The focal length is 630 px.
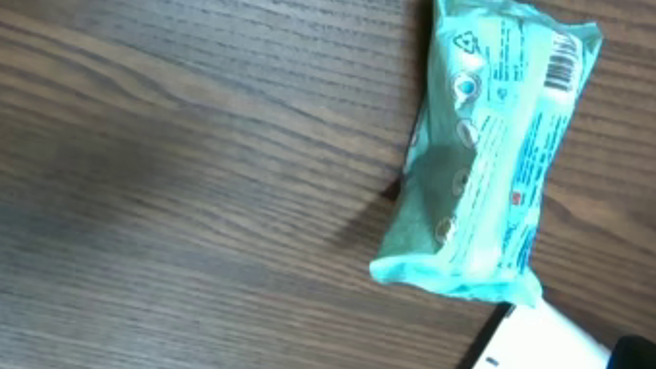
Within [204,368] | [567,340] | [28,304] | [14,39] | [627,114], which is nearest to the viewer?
[14,39]

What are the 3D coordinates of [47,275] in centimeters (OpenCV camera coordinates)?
(-11.0, 3.6, 23.9)

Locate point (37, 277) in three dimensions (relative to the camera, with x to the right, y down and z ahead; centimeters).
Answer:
(-11.4, 3.7, 23.8)

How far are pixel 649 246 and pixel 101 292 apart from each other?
10.50 inches

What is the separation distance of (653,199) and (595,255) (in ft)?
0.13

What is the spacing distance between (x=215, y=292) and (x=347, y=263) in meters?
0.06

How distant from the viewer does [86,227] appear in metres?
0.24

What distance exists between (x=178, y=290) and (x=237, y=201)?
0.146 ft

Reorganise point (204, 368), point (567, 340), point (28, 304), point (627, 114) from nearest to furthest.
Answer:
point (28, 304)
point (204, 368)
point (627, 114)
point (567, 340)

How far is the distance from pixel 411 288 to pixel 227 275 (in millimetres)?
86

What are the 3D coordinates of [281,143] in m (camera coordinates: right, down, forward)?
(-0.020, -0.017, 0.255)

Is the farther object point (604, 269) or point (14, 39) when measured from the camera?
point (604, 269)

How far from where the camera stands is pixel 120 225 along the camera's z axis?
0.24 m

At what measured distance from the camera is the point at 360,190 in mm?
273

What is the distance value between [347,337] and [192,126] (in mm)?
121

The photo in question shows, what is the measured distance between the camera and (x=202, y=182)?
0.817ft

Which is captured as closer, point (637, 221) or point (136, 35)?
point (136, 35)

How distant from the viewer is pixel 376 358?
0.983 ft

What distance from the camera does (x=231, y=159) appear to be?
0.821ft

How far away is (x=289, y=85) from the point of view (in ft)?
0.82

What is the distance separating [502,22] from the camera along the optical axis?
25.0cm

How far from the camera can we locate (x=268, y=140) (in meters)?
0.25

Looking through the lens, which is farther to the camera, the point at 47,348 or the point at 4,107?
the point at 47,348
